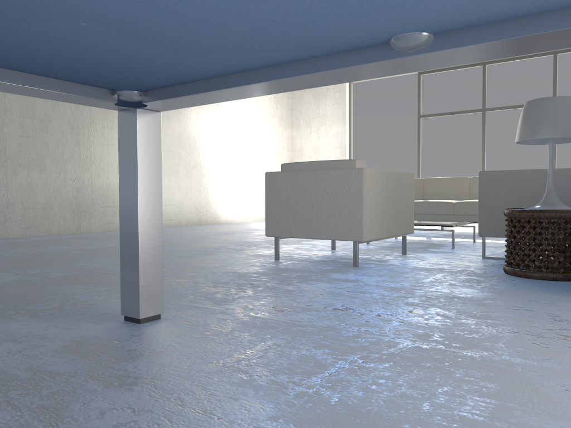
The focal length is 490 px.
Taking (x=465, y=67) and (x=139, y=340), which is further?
(x=465, y=67)

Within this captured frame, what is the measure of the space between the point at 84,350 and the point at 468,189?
17.4 ft

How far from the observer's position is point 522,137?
259cm

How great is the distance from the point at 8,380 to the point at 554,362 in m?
1.33

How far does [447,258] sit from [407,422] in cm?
260

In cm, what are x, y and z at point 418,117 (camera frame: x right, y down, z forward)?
(220, -160, 819)

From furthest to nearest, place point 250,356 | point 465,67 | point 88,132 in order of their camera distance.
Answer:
point 465,67 → point 88,132 → point 250,356

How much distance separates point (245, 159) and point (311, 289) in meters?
6.33

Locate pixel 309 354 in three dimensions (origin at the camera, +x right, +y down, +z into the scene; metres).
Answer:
(0.06, 0.38, 1.33)

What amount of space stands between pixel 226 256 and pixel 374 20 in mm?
2778

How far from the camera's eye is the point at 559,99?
2.49 metres

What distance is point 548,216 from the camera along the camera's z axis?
2445 mm

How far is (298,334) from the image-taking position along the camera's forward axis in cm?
152

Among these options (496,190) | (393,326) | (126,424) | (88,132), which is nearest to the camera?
(126,424)

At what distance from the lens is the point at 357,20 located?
0.93m

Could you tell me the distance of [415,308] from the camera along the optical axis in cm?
187

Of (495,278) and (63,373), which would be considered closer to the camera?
(63,373)

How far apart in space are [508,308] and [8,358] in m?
1.66

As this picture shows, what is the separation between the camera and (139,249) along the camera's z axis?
1633 mm

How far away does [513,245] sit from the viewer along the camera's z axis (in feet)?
8.57

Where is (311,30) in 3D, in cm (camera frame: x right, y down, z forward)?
(5, -36, 98)

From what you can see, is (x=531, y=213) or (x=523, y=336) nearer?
(x=523, y=336)

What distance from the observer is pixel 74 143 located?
5.87 m
